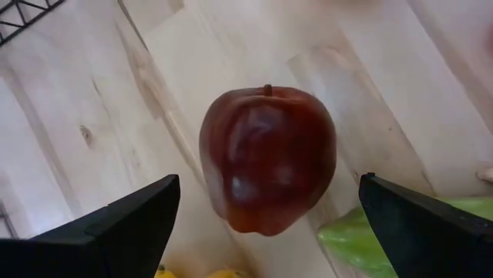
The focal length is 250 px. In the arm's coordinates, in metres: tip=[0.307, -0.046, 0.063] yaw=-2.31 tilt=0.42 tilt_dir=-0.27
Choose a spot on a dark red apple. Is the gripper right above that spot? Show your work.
Dark red apple: pixel (268, 147)
Going straight down, the gripper lands at: (272, 183)
Gap right in the image ~ -0.002 m
Gap up in the image ~ 0.017 m
Image right, in the arm's axes = (cos(yaw), sin(yaw)) = (cos(-2.31), sin(-2.31)) = (-0.674, -0.739)
Image up, in the arm's axes = (-sin(yaw), cos(yaw)) = (0.739, -0.674)
Move = gap right * image right + gap up * image up = -0.002 * (-0.674, -0.739) + 0.017 * (0.739, -0.674) = (0.014, -0.010) m
Target = tip + move = (0.307, -0.046) + (0.014, -0.010) = (0.321, -0.056) m
Length of the move = sqrt(0.014**2 + (-0.010)**2) = 0.017 m
Lined up (within 0.02 m)? 0.017 < 0.02, so yes
